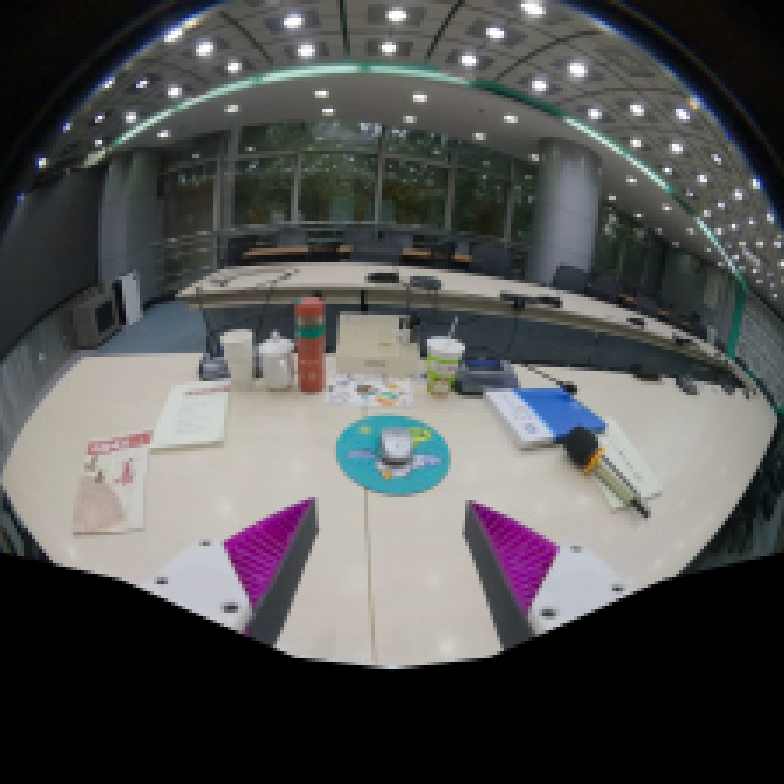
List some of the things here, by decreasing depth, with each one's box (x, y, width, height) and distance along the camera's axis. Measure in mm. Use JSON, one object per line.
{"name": "beige box", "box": [336, 312, 84, 66], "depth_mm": 836}
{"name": "sticker sheet", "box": [326, 374, 87, 36], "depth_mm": 751}
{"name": "white paper cup", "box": [427, 336, 39, 60], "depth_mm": 680}
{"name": "white lidded mug", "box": [259, 332, 35, 60], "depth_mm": 658}
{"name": "white paper cup", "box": [220, 329, 36, 63], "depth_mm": 637}
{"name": "red bottle", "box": [294, 298, 32, 94], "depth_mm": 630}
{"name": "white booklet", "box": [592, 420, 70, 91], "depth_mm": 613}
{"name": "white booklet", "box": [150, 382, 81, 70], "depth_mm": 589}
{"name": "round teal mouse pad", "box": [336, 416, 116, 81], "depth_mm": 572}
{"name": "white computer mouse", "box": [378, 427, 35, 39], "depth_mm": 551}
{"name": "black microphone", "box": [564, 427, 87, 91], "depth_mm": 542}

